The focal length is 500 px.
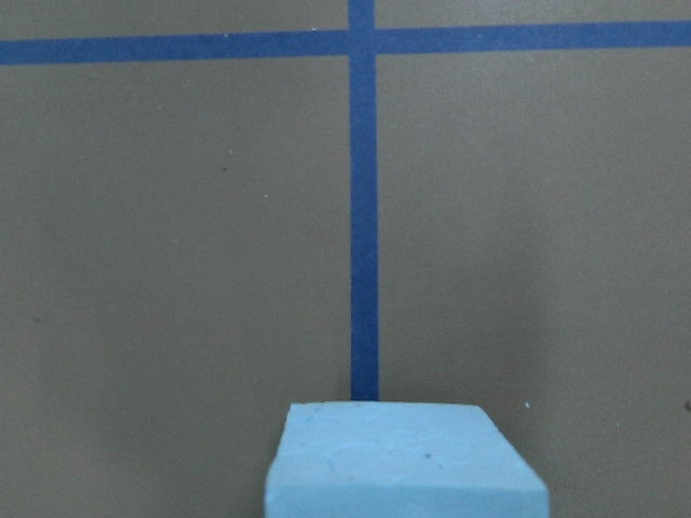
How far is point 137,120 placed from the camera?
0.188m

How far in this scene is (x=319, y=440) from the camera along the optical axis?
127mm

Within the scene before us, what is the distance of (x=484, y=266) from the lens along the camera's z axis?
18.0 centimetres

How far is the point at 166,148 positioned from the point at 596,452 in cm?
19.1

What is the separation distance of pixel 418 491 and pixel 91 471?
134 millimetres

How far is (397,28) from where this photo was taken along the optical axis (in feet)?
0.615

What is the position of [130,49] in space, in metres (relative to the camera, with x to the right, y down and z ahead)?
(-0.083, -0.080, 0.190)

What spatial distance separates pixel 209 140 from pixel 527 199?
4.70 inches

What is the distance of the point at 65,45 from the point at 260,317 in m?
0.130

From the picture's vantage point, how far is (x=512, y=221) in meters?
0.181

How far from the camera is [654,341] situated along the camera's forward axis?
0.177 m

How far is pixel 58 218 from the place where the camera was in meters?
0.187

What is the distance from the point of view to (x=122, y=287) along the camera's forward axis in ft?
0.604

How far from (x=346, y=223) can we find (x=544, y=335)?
8.2cm

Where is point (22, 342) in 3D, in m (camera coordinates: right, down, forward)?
(-0.120, 0.032, 0.184)

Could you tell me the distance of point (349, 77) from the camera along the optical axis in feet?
0.613

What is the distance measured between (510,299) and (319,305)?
69 millimetres

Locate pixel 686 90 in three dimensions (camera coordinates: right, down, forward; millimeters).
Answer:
(125, -62, 182)
